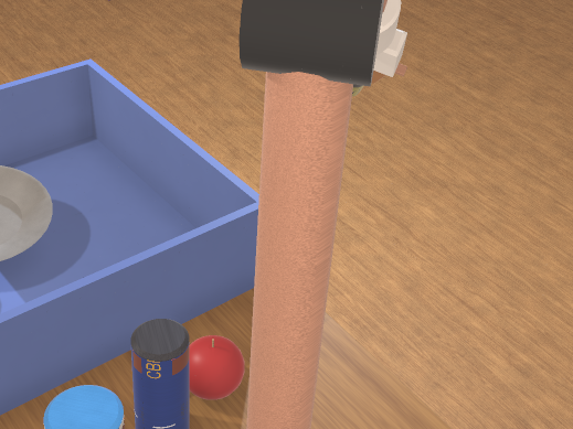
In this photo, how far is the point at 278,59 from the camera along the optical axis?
427 mm

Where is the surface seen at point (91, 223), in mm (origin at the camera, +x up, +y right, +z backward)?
(-11, -249, -1153)

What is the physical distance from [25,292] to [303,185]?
0.656m

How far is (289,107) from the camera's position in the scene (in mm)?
450

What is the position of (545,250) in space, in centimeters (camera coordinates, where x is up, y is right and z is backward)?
(-10.3, 73.5, -254.9)

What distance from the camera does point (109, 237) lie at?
1134mm

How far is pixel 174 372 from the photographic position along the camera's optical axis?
0.826 meters

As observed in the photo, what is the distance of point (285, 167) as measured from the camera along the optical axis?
1.554ft

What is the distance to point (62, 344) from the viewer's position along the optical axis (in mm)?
917

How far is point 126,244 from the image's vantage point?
1.126 m

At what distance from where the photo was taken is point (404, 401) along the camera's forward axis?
0.959m

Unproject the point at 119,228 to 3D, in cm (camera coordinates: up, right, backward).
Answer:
(-1.8, -21.1, -114.8)

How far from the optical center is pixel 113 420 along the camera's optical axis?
0.764 meters
